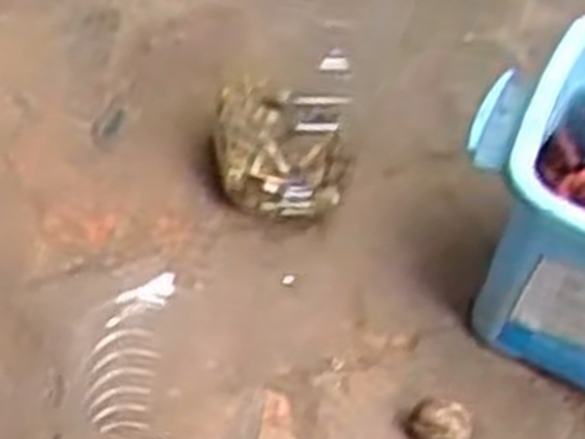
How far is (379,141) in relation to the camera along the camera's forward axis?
2.962 feet

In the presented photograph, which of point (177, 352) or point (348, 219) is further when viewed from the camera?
point (348, 219)

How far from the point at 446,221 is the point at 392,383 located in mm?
147

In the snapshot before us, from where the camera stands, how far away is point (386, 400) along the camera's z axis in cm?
76.6

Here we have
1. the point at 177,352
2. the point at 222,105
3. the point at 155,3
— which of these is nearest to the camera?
the point at 177,352

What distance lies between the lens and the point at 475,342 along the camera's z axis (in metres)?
0.799

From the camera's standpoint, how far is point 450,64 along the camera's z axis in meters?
0.941

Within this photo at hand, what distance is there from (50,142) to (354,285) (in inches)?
9.25

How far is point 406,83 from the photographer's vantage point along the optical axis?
3.029 ft

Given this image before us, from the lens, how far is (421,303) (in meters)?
0.816

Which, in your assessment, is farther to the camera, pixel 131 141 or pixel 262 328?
pixel 131 141

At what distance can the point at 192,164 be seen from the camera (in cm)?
86.5

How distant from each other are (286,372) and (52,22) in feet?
1.158

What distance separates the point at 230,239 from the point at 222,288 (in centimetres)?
3.6

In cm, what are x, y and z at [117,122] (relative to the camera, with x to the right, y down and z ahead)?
(-12.6, -7.0, 88.8)

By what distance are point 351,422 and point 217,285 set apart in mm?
130

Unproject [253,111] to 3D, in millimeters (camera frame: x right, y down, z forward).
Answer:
(-26, -72, 831)

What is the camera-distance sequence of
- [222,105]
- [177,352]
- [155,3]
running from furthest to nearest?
[155,3]
[222,105]
[177,352]

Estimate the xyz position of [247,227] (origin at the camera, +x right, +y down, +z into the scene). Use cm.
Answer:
(-3.0, 0.5, 83.1)

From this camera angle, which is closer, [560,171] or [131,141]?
[560,171]

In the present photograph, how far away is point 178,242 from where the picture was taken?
0.824 meters

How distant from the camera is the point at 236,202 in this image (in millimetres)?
823

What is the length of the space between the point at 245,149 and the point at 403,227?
135 mm
